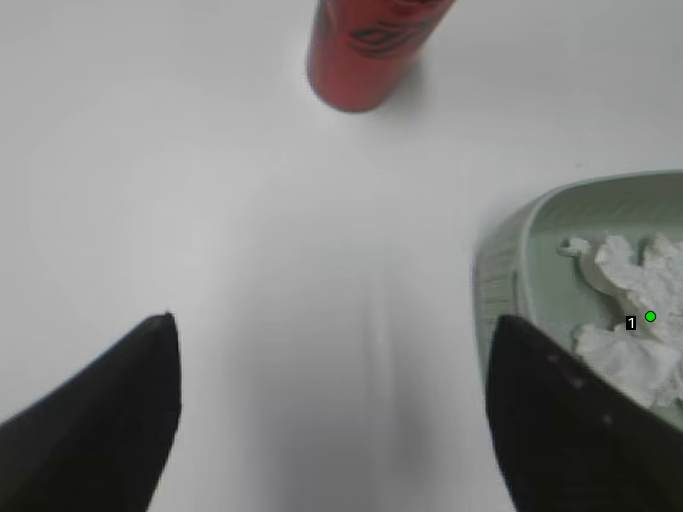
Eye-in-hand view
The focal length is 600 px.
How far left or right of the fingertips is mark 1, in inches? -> 7.5 inches right, approximately.
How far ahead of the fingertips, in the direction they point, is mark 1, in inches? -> 8.4 inches ahead.
